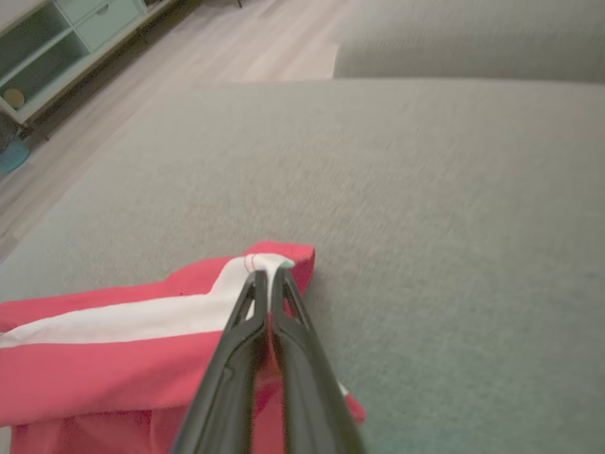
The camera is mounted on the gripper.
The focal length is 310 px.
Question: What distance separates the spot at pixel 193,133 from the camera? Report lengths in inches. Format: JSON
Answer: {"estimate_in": 14.8}

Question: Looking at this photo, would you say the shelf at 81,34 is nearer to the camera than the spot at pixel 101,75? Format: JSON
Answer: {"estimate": true}

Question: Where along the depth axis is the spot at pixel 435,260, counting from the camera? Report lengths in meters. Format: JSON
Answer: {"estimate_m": 0.196}

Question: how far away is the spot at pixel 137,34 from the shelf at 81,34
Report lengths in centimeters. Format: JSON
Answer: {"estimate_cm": 65.5}

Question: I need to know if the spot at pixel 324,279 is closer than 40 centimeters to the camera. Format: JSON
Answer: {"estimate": true}

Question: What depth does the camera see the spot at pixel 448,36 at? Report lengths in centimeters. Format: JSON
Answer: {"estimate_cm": 42.6}

